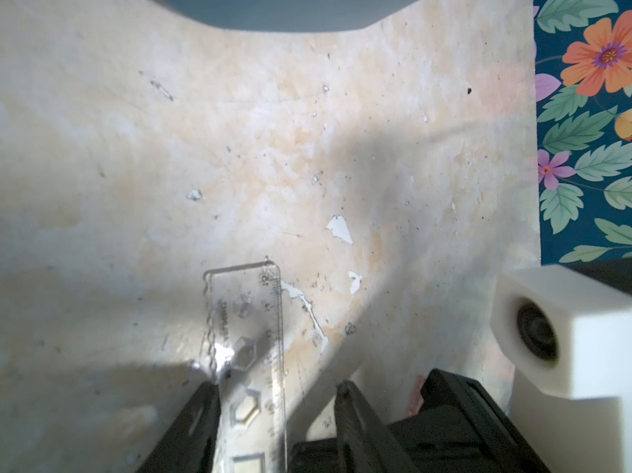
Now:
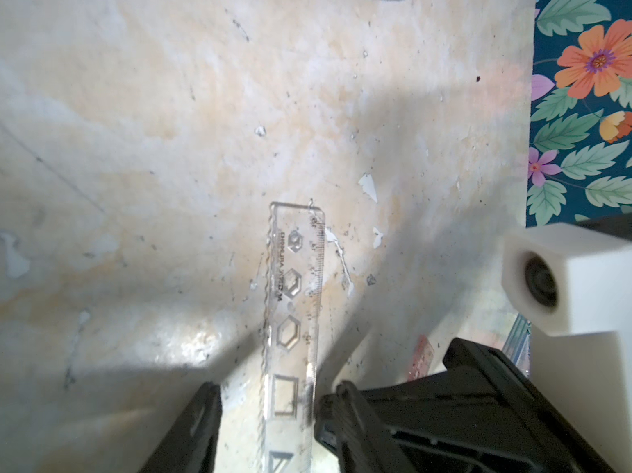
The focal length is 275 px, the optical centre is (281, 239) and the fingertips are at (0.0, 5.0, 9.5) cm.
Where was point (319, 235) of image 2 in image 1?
[273, 292]
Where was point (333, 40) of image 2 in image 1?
[284, 80]
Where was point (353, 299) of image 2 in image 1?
[328, 354]
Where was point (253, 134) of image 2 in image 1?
[186, 199]
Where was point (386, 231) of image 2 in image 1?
[366, 272]
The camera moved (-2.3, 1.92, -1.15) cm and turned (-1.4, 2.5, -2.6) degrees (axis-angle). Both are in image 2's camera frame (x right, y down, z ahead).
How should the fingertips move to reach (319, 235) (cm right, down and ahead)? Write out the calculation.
Same point in image 1: (273, 292)
Lens distortion: small
Without the rotation = (273, 292) rotated by (1.4, -2.5, 2.6) degrees = (259, 284)
Shift in x = 259 − 319 = -60 px
Pixels from centre = 259 − 281 = -22 px
Depth = (focal length × move right − pixels from centre × move ahead) / shift = (275 × (-2.3) − (-22) × (-1.15)) / (-60) = (-632.5 − 25.3) / (-60) = -657.8 / (-60) = 11.0 cm
Right of the camera = (x − centre x) × depth / focal length = (319 − 281) × 11.0 / 275 = 1.5 cm
Down from the camera = (y − centre y) × depth / focal length = (235 − 239) × 11.0 / 275 = -0.2 cm
From the fingertips = (right, down, depth) − fingertips = (1.5, -0.2, 11.0) − (0.0, 5.0, 9.5) = (1.5, -5.2, 1.5) cm
Between the fingers? no
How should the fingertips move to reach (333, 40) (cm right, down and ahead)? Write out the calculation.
Same point in image 1: (284, 80)
Lens distortion: small
Without the rotation = (284, 80) rotated by (1.4, -2.5, 2.6) degrees = (279, 71)
Shift in x = 279 − 333 = -54 px
Pixels from centre = 279 − 281 = -2 px
Depth = (focal length × move right − pixels from centre × move ahead) / shift = (275 × (-2.3) − (-2) × (-1.15)) / (-54) = (-632.5 − 2.3) / (-54) = -634.8 / (-54) = 11.8 cm
Right of the camera ≈ 2.3 cm
Down from the camera ≈ -8.1 cm
From the fingertips = (right, down, depth) − fingertips = (2.3, -8.1, 11.8) − (0.0, 5.0, 9.5) = (2.3, -13.1, 2.3) cm
Between the fingers? no
